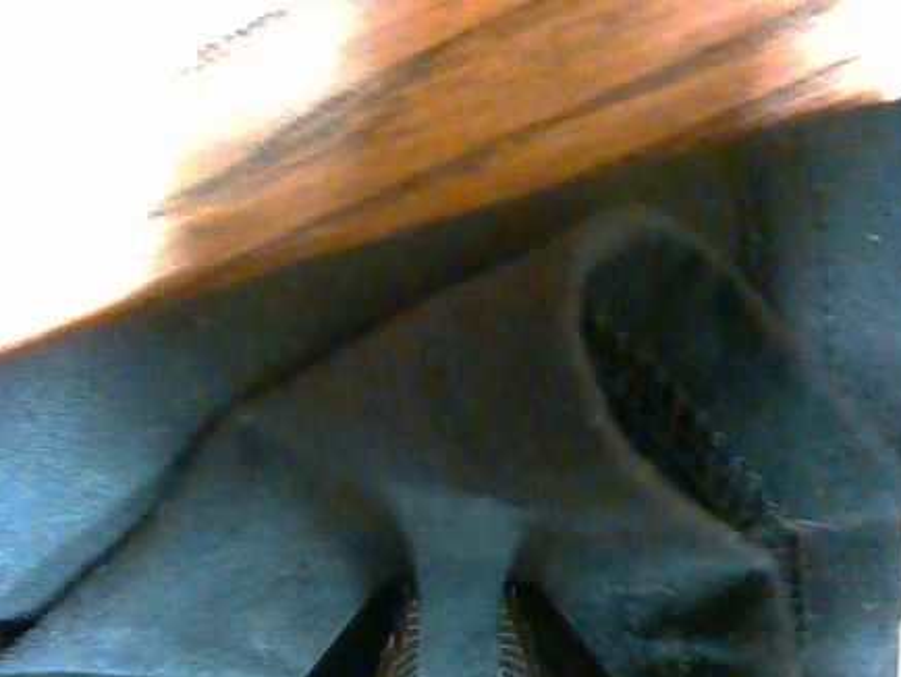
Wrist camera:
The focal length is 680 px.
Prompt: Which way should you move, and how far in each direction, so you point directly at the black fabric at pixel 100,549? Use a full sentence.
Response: You point straight at the black fabric at pixel 100,549 after moving 0.05 meters left and 0.01 meters up.

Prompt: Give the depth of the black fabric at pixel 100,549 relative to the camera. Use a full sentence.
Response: The black fabric at pixel 100,549 is at a depth of 0.10 meters.

